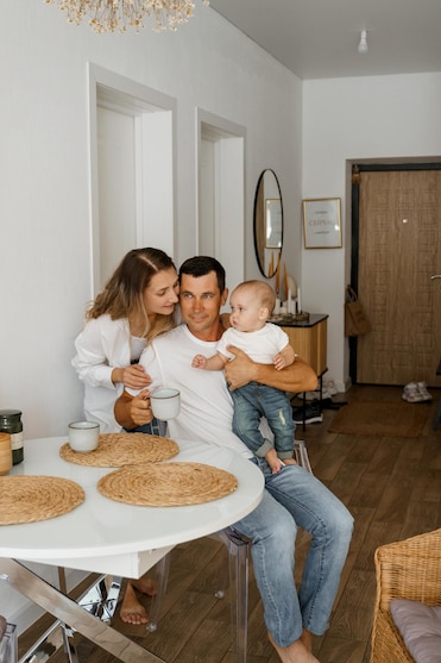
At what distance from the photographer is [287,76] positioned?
20.4 feet

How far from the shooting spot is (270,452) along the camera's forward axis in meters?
2.64

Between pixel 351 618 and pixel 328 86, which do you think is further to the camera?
pixel 328 86

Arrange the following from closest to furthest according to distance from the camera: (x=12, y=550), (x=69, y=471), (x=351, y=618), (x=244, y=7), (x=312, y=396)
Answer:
1. (x=12, y=550)
2. (x=69, y=471)
3. (x=351, y=618)
4. (x=244, y=7)
5. (x=312, y=396)

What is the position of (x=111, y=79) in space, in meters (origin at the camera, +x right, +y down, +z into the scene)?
(-0.45, -1.03, 3.35)

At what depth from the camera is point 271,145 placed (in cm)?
587

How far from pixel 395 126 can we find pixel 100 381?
14.8ft

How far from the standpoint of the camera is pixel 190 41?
424 centimetres

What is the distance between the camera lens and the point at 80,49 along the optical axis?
10.2ft

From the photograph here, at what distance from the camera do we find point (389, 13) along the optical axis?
4754 mm

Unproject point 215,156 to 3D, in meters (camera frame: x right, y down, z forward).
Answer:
(-0.03, -1.11, 5.22)

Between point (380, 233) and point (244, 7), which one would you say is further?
point (380, 233)

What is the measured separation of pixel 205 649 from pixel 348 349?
4823mm

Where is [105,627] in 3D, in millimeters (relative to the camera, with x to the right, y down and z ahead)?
(-285, 732, 2007)

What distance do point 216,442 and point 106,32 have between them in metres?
1.74

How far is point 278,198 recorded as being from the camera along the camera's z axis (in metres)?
6.06

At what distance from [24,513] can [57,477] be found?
0.27m

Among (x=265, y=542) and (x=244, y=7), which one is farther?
(x=244, y=7)

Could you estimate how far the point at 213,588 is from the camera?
10.3 feet

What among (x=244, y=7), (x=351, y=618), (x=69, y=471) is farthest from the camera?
(x=244, y=7)

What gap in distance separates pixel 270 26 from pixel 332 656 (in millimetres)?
3740

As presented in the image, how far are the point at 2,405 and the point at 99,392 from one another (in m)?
0.45

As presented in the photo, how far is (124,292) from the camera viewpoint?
9.66ft
